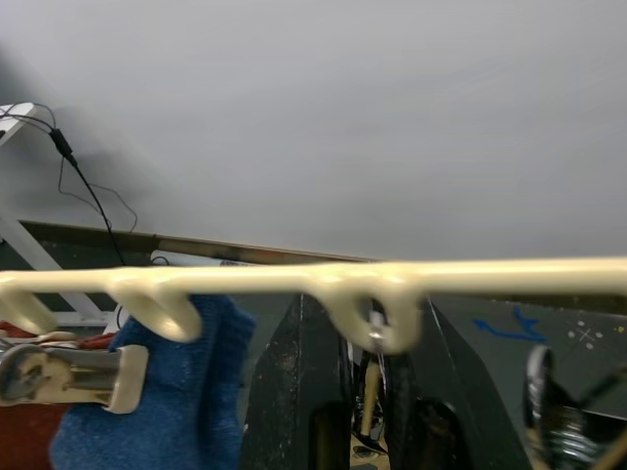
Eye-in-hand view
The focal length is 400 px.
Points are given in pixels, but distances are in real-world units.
The direct distance between point (325,320) and point (471,355) works out to 2.7 cm.
In camera coordinates, point (325,320) has a depth of 7.5 cm.
The real-world distance between point (583,274) and point (441,333) is approximately 2.5 cm.
The distance from the camera to point (342,300) is 7.0 cm.
Between point (445,448) and point (342,300), the distance is 2.8 cm.
The distance from the camera to point (300,348) is 7.1 cm.
